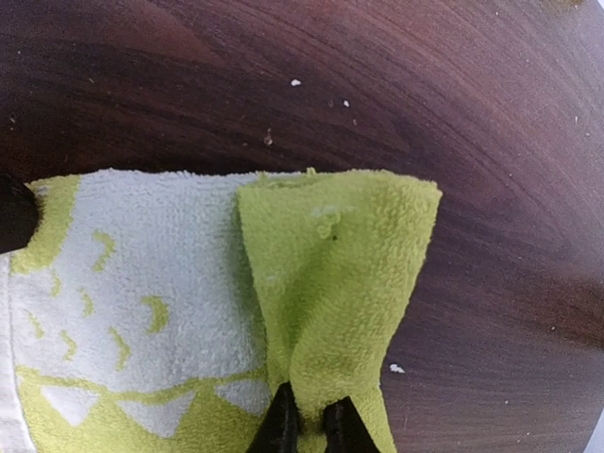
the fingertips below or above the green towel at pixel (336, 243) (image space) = below
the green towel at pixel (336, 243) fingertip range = 2.2 in
